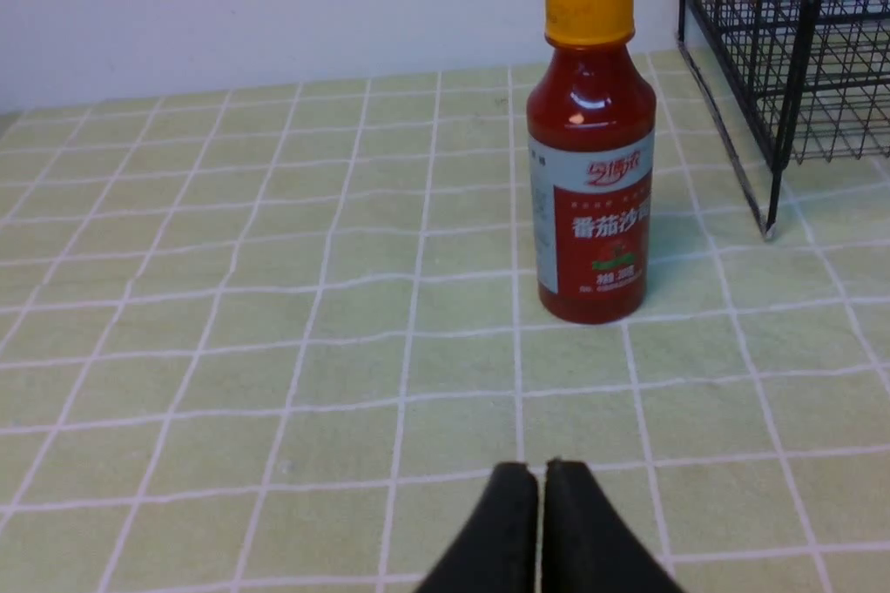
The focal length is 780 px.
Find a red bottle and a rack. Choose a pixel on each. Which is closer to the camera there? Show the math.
Red bottle: pixel (589, 105), depth: about 29.3 cm
Rack: pixel (865, 77), depth: about 49.9 cm
Compare the depths: 29.3 < 49.9
Closer: red bottle
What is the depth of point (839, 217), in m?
0.396
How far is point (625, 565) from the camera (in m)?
0.085
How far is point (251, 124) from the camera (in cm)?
51.8
